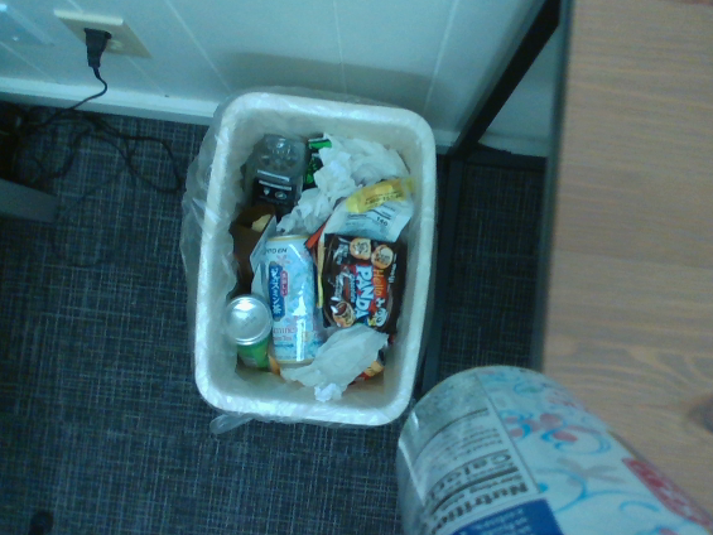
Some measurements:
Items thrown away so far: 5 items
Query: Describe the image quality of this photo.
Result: The photo is somewhat soft and grainy, with a cool bluish tint.
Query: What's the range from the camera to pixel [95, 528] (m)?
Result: 1.160 metres
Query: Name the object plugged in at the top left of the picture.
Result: a black power plug
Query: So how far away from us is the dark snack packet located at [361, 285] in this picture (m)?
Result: 0.793 metres
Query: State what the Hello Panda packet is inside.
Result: a white trash bin
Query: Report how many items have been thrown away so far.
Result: So far, 5 items have been thrown away.
